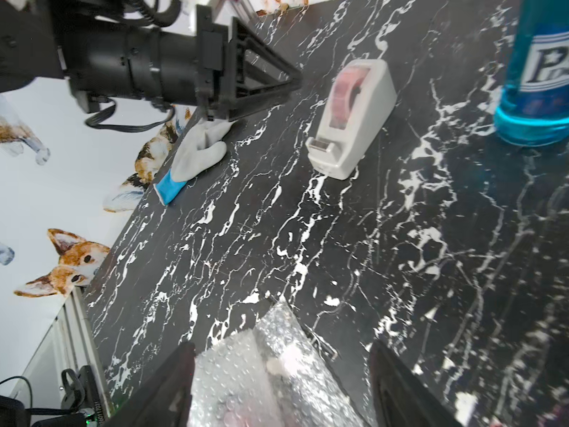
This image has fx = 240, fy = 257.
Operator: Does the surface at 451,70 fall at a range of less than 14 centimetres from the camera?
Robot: nope
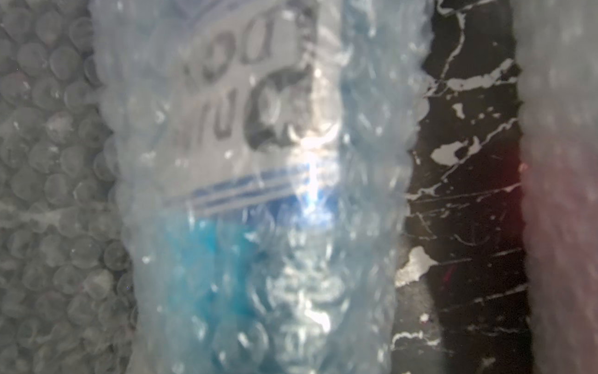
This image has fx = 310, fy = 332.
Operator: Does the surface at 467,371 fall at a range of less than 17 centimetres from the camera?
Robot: yep
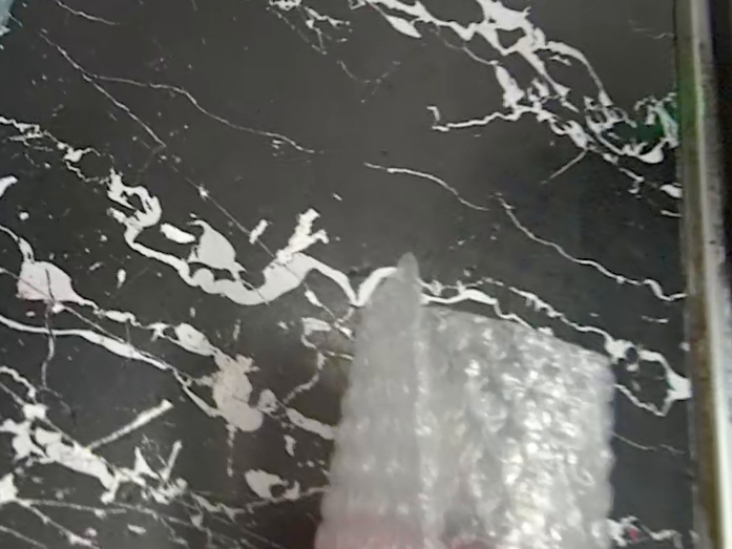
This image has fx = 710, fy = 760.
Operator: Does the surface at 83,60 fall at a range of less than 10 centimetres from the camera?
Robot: nope
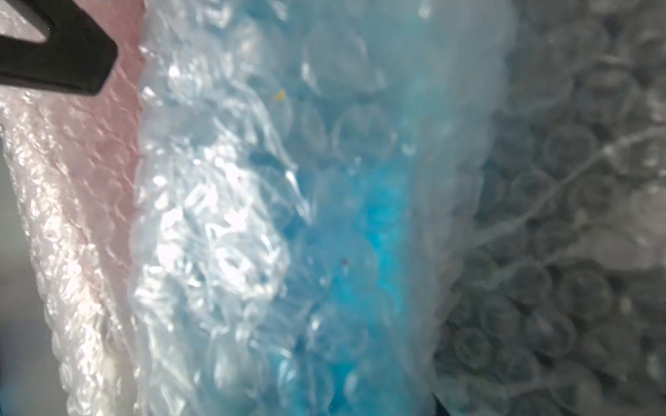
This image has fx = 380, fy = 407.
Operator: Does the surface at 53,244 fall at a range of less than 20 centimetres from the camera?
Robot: yep
